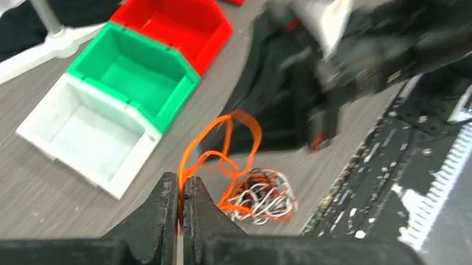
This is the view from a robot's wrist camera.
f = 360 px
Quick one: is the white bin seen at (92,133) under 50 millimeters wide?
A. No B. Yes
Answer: A
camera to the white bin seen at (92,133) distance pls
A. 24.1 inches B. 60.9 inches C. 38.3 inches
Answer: A
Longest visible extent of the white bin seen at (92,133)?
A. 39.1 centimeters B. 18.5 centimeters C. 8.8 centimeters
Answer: B
